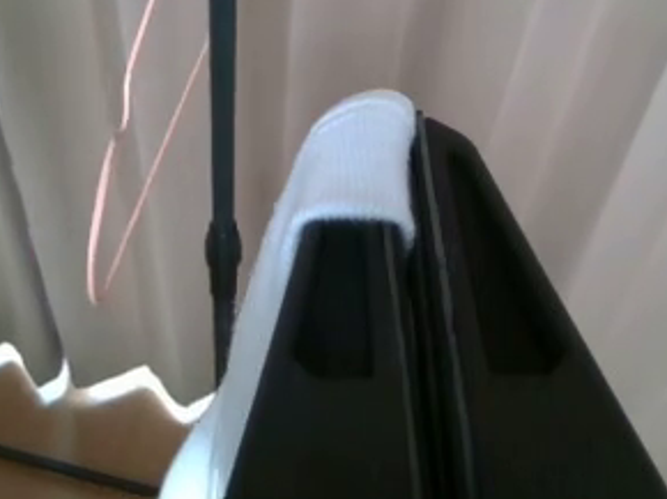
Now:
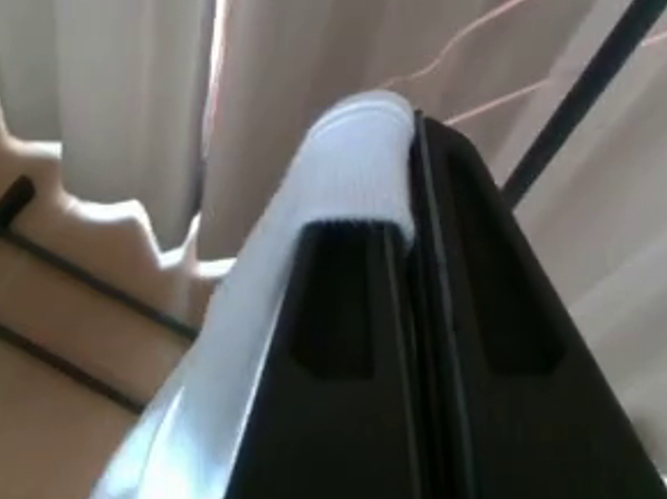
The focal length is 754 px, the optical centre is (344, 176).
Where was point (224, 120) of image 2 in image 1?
[45, 238]
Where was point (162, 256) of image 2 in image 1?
[42, 394]
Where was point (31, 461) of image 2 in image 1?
out of view
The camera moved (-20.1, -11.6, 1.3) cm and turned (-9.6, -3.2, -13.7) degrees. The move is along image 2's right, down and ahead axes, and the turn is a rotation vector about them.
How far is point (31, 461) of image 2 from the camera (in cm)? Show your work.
Match in image 1: out of view, so can't triangulate
Depth by eye ≈ 125.2 cm
